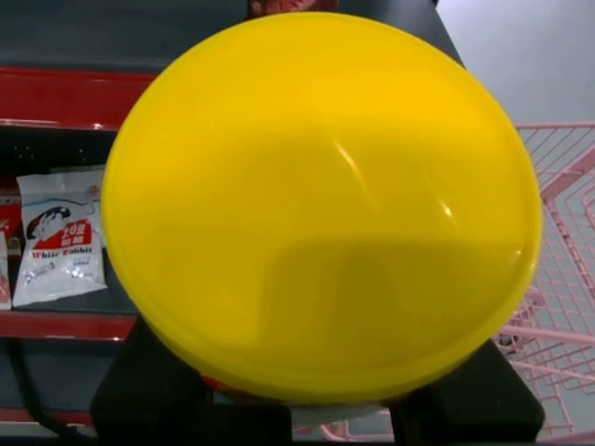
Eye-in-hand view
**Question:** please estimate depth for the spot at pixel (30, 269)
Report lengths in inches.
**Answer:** about 23.1in

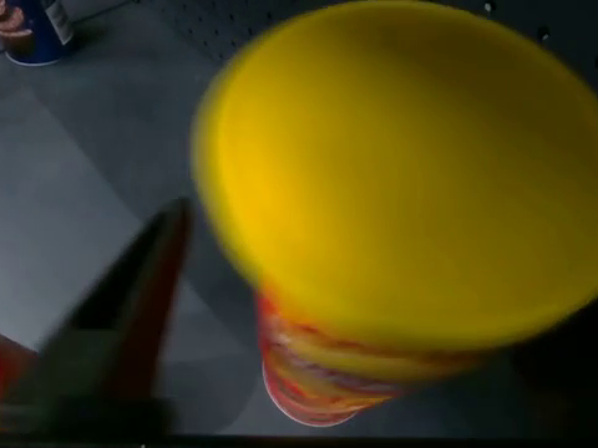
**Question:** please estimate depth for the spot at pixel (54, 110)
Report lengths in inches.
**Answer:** about 13.8in

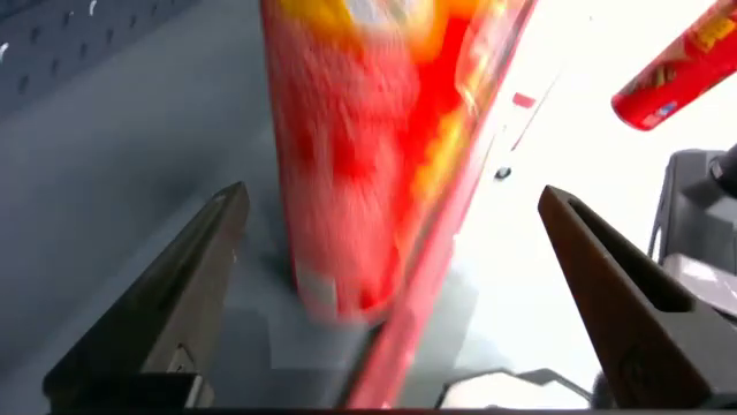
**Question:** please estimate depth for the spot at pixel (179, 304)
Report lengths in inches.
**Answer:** about 3.1in

